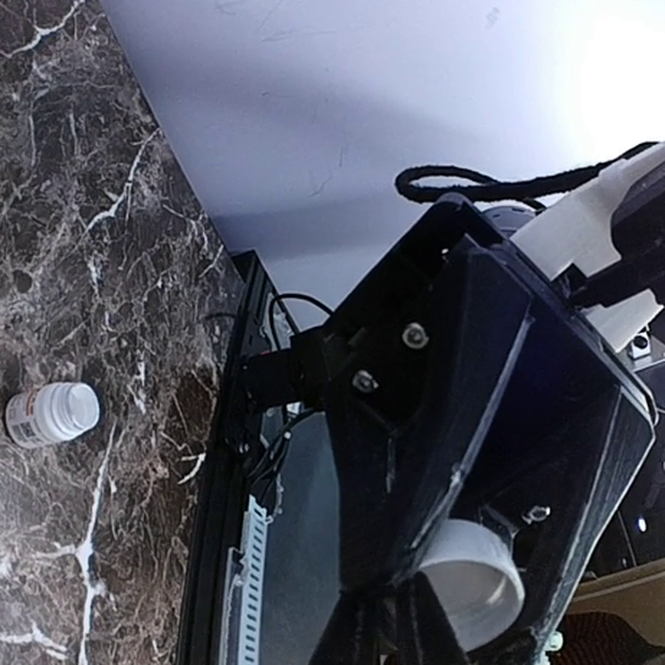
> To carry something from the small white bottle @ (51,415) over to the white round cap @ (469,567), which direction in the camera image does the arm travel, right or left?
Options: left | right
right
> After the wrist spins the camera half a turn around its viewing axis, where would the small white bottle @ (51,415) be relative to the white round cap @ (469,567): right or left?
Options: right | left
right
> If someone said the white round cap @ (469,567) is farther from the camera than the small white bottle @ (51,415), would they be right or wrong?
Options: wrong | right
wrong
> If the camera focused exactly on the small white bottle @ (51,415), would the white round cap @ (469,567) be blurred because it lies in front of the focus or behind the focus?
Options: in front of the focus | behind the focus
in front of the focus
